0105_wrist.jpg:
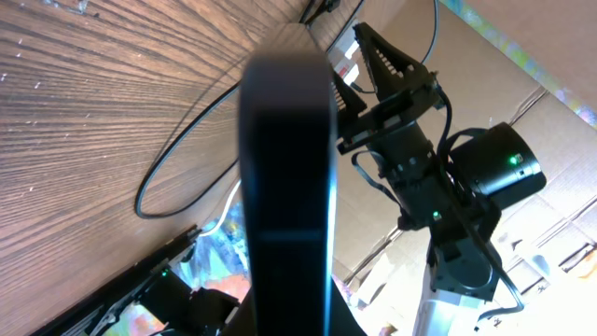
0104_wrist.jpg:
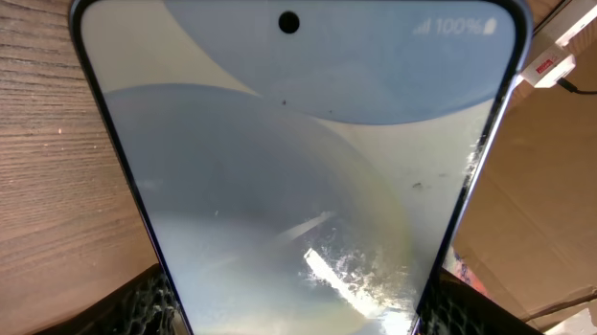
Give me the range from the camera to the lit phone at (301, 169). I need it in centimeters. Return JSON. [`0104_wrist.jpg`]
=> {"value_cm": 6.8}
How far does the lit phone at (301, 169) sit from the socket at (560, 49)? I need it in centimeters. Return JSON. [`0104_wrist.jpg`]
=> {"value_cm": 47.2}
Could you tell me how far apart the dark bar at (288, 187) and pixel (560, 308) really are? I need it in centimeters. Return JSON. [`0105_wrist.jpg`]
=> {"value_cm": 122.0}
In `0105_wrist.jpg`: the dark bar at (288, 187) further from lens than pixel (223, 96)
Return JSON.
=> {"value": false}
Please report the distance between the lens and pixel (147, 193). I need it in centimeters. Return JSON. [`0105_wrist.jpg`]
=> {"value_cm": 29.9}
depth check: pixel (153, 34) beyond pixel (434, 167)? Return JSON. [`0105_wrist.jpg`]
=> {"value": false}
